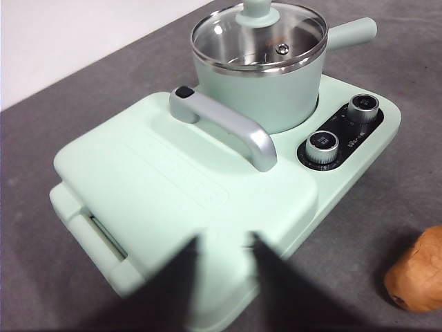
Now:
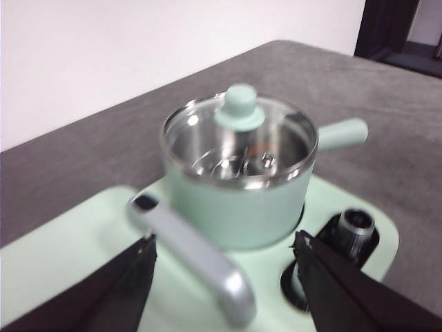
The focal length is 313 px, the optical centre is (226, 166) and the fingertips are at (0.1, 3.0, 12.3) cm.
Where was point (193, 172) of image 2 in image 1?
[221, 63]
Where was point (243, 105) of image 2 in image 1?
[259, 4]
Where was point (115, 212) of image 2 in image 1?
[161, 108]
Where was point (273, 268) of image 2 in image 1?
[291, 144]
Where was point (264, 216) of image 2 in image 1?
[282, 100]
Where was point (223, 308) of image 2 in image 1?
[252, 161]
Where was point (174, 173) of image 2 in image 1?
[206, 72]
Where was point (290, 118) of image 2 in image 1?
[302, 17]
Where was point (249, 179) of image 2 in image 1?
[268, 65]
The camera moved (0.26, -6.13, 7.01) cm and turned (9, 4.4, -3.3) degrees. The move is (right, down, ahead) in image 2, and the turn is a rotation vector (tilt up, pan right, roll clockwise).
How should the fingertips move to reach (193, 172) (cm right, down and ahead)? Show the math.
Match in image 1: (221, 63)
Lens distortion: small
With the camera's turn undone = (221, 63) rotated by (-9, -4.4, 3.3) degrees = (202, 114)
Shift in y = 114 - 172 = -58 px
Pixels from centre = 114 - 166 = -52 px
Depth = (focal length * move down - pixels from centre * move ahead) / shift = (313 * (-6.13) - (-52) * 7.01) / (-58) = (-1918.69 - (-364.52)) / (-58) = -1554.17 / (-58) = 26.8 cm
Right of the camera = (x - centre x) * depth / focal length = (193 - 226) * 26.8 / 313 = -2.8 cm
Down from the camera = (y - centre y) * depth / focal length = (172 - 166) * 26.8 / 313 = 0.5 cm
Offset = (right, down, depth) - fingertips = (-2.8, 0.5, 26.8) - (0.1, 3.0, 12.3) = (-2.9, -2.5, 14.5) cm
Between the fingers? no
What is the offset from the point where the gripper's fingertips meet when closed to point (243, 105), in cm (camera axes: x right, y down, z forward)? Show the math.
Match in image 1: (259, 4)
Lens distortion: small
With the camera's turn undone = (259, 4) rotated by (-9, -4.4, 3.3) degrees = (241, 64)
Shift in y = 64 - 105 = -41 px
Pixels from centre = 64 - 166 = -102 px
Depth = (focal length * move down - pixels from centre * move ahead) / shift = (313 * (-6.13) - (-102) * 7.01) / (-41) = (-1918.69 - (-715.02)) / (-41) = -1203.67 / (-41) = 29.4 cm
Right of the camera = (x - centre x) * depth / focal length = (243 - 226) * 29.4 / 313 = 1.6 cm
Down from the camera = (y - centre y) * depth / focal length = (105 - 166) * 29.4 / 313 = -5.7 cm
Offset = (right, down, depth) - fingertips = (1.6, -5.7, 29.4) - (0.1, 3.0, 12.3) = (1.5, -8.7, 17.1) cm
Between the fingers? no
